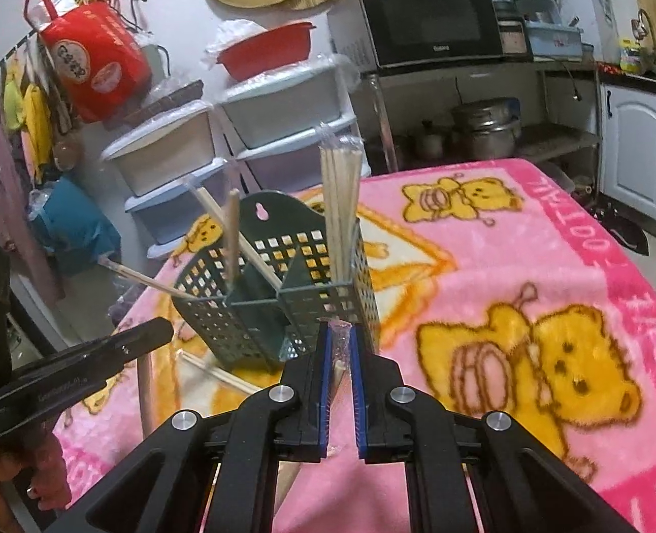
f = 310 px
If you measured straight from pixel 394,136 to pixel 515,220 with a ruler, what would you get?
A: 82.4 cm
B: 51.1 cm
A: 82.4 cm
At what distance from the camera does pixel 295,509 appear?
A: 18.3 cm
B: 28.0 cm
A: 18.3 cm
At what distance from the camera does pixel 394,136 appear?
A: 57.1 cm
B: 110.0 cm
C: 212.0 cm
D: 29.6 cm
B: 110.0 cm
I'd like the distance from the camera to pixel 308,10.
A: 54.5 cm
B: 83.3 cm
B: 83.3 cm
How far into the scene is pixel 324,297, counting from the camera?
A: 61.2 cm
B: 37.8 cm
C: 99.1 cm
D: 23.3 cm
D: 23.3 cm
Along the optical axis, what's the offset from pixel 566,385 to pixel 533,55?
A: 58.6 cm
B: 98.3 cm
A: 58.6 cm
